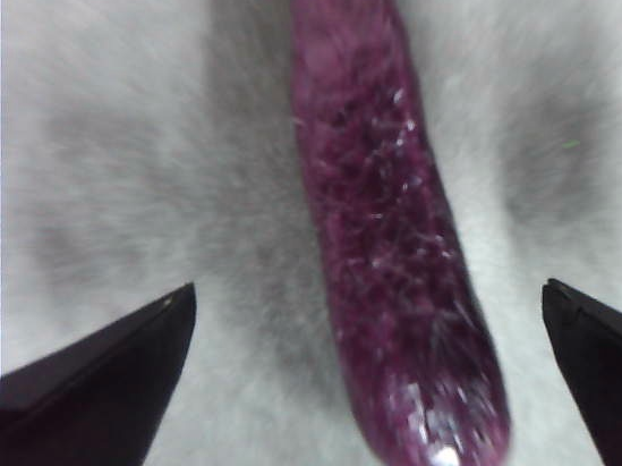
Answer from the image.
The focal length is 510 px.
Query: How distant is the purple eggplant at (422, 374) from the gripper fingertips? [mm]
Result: 22
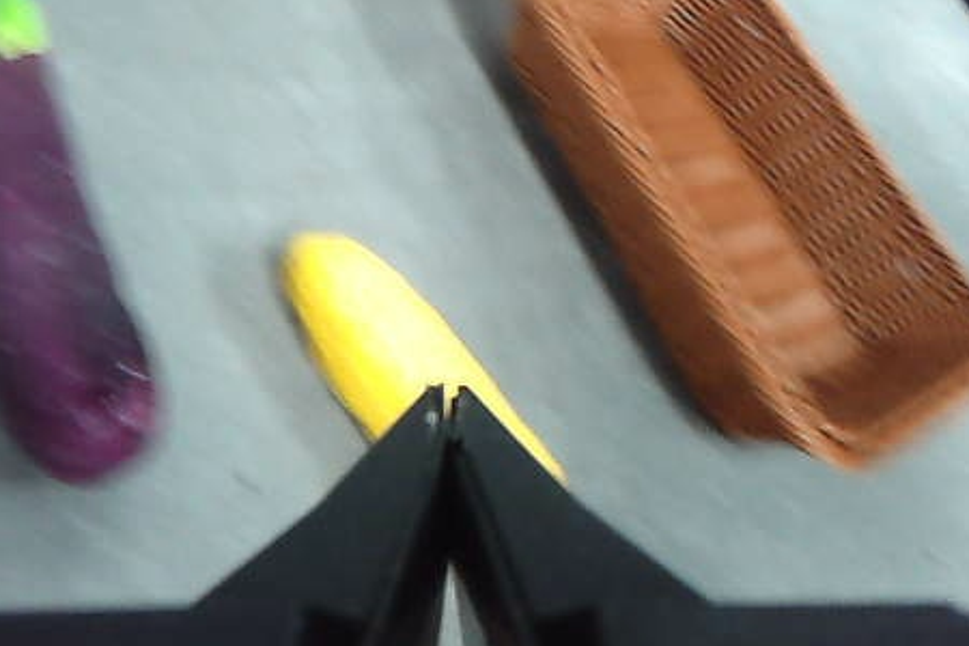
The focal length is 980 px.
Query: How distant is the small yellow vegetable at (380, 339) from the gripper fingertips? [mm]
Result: 200
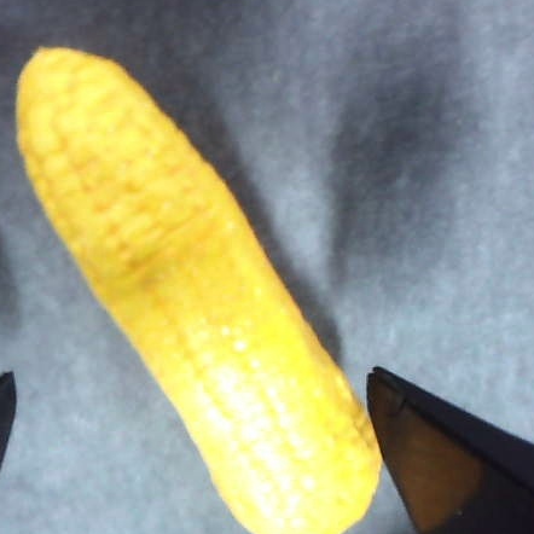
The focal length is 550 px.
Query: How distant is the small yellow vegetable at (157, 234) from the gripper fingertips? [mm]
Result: 40
